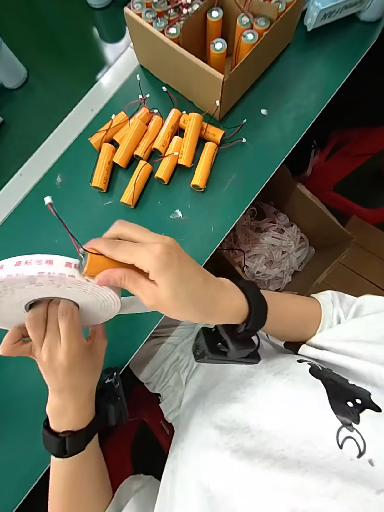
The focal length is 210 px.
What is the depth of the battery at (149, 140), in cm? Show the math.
Edge pixels: (160, 116), (138, 159)
Physical size ≈ 7.6 cm
Apparent size = √((160 - 138)² + (159 - 116)²) = 48 px
Distance from the camera = focal length · physical size / apparent size = 210 · 7.6 / 48 = 33.2 cm
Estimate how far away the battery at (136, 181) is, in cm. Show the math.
Edge pixels: (148, 162), (126, 205)
Physical size ≈ 7.4 cm
Apparent size = √((148 - 126)² + (205 - 162)²) = 48 px
Distance from the camera = focal length · physical size / apparent size = 210 · 7.4 / 48 = 32.4 cm
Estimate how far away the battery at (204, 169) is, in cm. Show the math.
Edge pixels: (213, 142), (195, 191)
Physical size ≈ 8.0 cm
Apparent size = √((213 - 195)² + (191 - 142)²) = 52 px
Distance from the camera = focal length · physical size / apparent size = 210 · 8.0 / 52 = 32.3 cm
